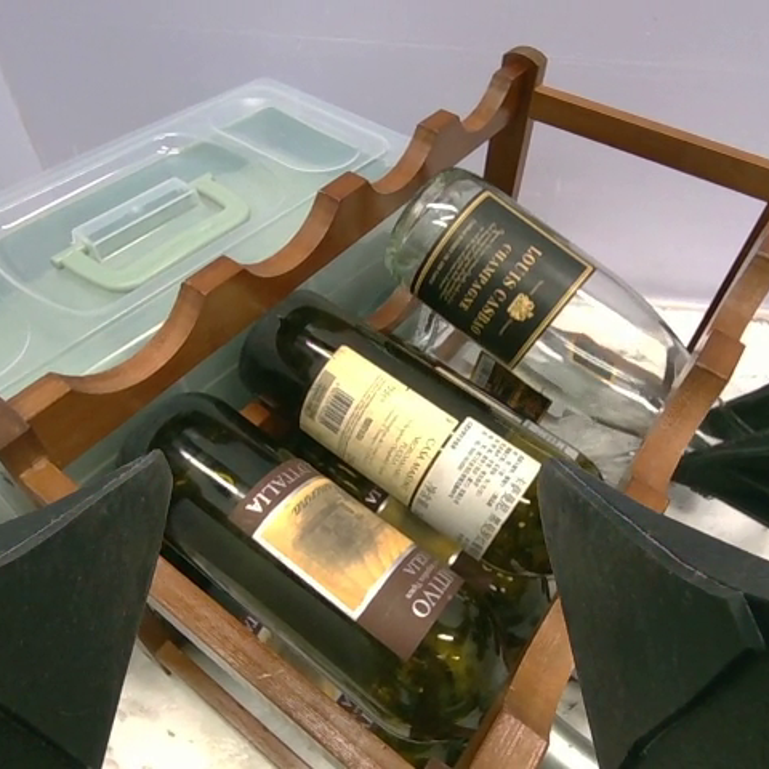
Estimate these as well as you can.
Question: How should I move, left or right, to get my gripper in line with the wine bottle @ (556,319)? Reply in plain English.
Answer: Right, no doubt.

Question: In this picture, the wine rack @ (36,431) is left of the gripper or right? Reply in plain English.
Answer: Left for the wine rack.

Question: distance camera the wine bottle @ (556,319)
Reply in plain English.
Answer: Its depth is about 0.340 metres.

Question: How far in the gripper's pointing direction does the wine rack lie beyond the fingertips? Reply in plain English.
Answer: Estimated 0.060 metres.

